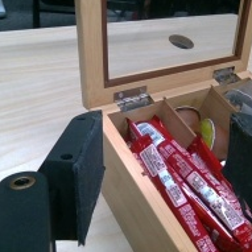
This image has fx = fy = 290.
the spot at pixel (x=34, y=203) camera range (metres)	0.063
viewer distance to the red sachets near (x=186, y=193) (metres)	0.224
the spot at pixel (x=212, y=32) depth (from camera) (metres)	0.314
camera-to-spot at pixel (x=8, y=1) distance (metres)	1.698
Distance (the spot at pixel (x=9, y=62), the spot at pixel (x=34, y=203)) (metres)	0.375
